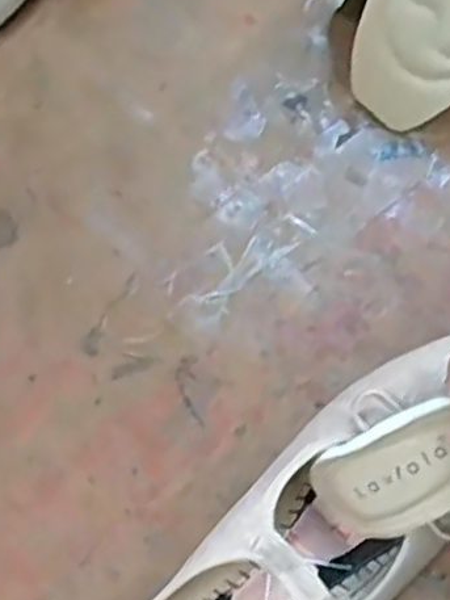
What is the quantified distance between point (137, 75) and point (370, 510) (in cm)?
27.8

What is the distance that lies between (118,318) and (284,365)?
3.62 inches

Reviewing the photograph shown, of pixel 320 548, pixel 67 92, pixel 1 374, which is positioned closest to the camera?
pixel 320 548

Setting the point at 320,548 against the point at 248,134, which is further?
the point at 248,134

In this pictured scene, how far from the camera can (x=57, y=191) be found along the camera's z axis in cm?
46.0

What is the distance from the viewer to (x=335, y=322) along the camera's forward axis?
424 mm

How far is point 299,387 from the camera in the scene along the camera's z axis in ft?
1.356

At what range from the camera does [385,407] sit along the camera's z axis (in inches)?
13.87

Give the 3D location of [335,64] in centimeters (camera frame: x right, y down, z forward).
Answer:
(6.4, -13.3, 47.7)

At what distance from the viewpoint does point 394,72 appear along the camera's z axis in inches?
17.36

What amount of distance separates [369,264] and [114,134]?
160mm

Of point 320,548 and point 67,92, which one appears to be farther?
point 67,92

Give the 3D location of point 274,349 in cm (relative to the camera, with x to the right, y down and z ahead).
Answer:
(2.6, 2.7, 42.1)

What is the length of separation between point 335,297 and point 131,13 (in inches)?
8.10

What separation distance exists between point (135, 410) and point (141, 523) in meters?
0.058

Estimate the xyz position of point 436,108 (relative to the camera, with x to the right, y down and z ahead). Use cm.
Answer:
(11.4, -10.2, 44.2)

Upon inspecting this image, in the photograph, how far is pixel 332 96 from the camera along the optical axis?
47.1 centimetres

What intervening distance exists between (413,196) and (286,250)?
76 millimetres

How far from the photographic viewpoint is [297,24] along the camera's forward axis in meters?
0.487

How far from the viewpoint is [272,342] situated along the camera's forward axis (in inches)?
16.64

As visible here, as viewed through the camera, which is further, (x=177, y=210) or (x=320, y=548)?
(x=177, y=210)

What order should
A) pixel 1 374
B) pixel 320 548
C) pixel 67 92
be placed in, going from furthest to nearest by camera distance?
pixel 67 92 > pixel 1 374 > pixel 320 548

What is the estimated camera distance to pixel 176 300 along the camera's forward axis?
0.438 m
